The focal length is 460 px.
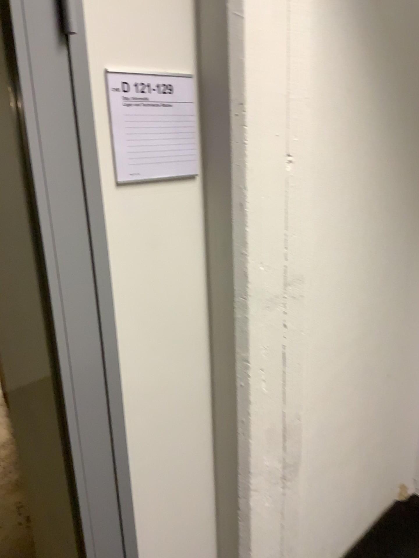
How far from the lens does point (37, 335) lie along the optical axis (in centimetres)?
138

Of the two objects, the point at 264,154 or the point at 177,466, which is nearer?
the point at 264,154

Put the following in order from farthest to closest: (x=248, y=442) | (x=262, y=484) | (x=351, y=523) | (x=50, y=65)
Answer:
1. (x=351, y=523)
2. (x=262, y=484)
3. (x=248, y=442)
4. (x=50, y=65)

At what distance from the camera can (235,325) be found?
1.13m

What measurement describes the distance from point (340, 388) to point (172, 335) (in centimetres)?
72

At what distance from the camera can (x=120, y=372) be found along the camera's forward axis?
105 centimetres

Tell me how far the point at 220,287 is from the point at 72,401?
0.43 m

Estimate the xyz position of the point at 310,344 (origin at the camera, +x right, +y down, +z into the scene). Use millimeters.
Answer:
(300, 212, 1374)

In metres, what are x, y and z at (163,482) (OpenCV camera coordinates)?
(-0.12, 0.55, 1.22)

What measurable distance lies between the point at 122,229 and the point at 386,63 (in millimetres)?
963

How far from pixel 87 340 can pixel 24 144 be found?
41 centimetres

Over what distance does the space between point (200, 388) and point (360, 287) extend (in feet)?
2.10

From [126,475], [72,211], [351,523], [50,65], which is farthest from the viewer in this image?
[351,523]

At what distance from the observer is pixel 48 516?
5.53 feet

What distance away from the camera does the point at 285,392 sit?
4.31 ft

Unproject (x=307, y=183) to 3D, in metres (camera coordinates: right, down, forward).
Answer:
(0.26, -0.24, 1.21)

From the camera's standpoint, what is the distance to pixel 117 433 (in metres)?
1.07

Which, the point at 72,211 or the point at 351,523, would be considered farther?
the point at 351,523

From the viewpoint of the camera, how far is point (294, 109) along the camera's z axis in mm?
1106

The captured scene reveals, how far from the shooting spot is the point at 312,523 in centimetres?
159

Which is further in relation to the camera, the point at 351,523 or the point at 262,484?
the point at 351,523

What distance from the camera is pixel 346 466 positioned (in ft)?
5.61

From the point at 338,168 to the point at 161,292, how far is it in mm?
623
